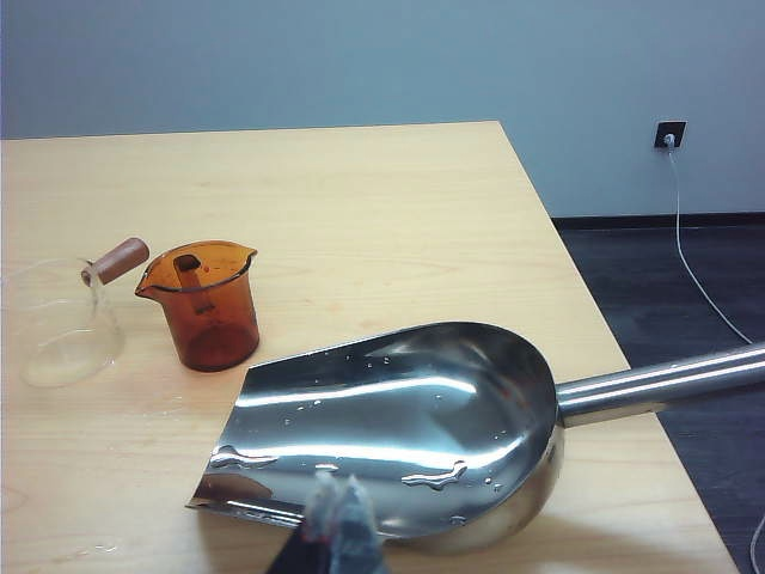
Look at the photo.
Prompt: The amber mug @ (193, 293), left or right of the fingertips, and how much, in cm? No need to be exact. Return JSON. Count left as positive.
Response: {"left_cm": 10}

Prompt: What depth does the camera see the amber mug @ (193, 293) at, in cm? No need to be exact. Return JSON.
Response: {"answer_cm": 29}

